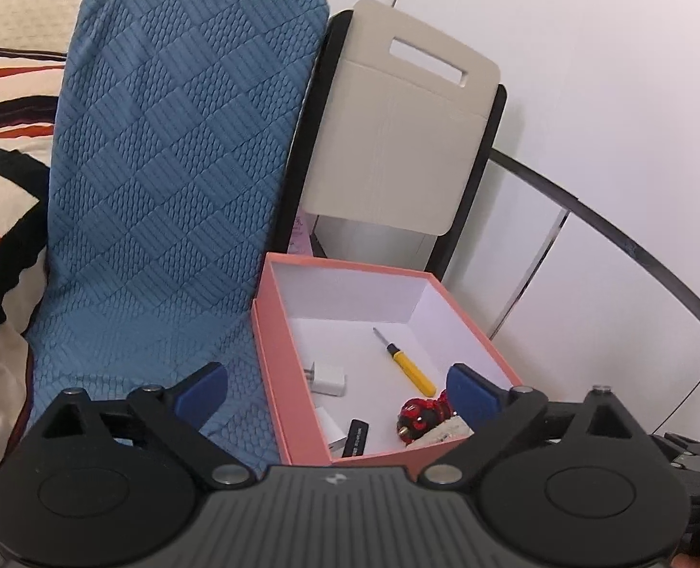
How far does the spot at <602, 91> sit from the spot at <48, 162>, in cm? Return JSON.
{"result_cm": 97.9}
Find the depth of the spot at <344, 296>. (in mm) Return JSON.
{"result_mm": 615}
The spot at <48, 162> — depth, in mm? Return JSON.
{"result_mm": 436}
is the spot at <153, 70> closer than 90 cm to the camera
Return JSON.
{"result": true}
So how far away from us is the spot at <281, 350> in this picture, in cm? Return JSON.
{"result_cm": 40.3}
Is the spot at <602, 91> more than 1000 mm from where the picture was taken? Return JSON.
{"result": false}
